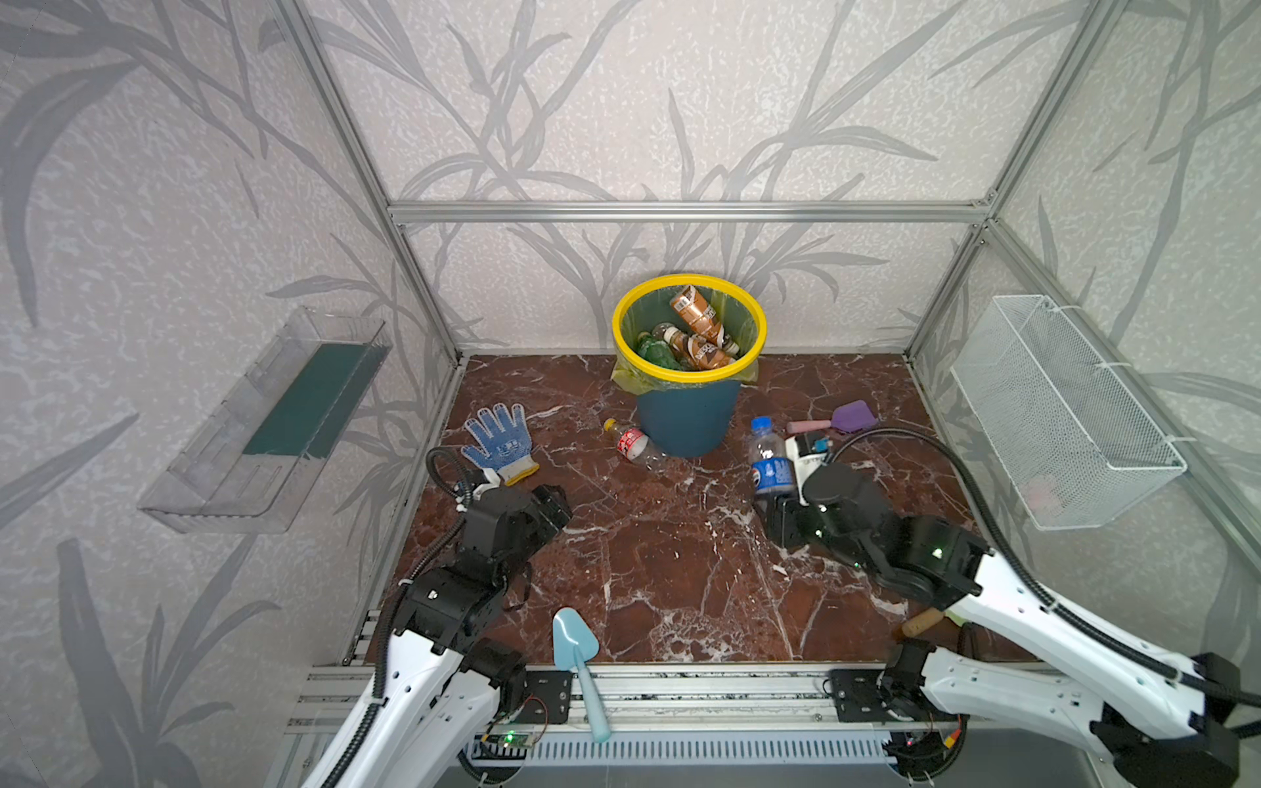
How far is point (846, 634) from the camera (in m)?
0.817
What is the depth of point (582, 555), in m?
0.902
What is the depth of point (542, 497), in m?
0.681
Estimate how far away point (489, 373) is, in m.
1.211
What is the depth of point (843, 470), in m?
0.529
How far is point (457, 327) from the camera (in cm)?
121.9
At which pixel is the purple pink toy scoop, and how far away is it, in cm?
(852, 416), 110.6 cm
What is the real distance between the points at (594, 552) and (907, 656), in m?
0.527
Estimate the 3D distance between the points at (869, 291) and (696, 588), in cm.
79.5
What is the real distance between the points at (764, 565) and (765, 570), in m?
0.011
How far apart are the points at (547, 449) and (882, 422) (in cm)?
75.6
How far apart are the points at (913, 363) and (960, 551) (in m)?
0.921
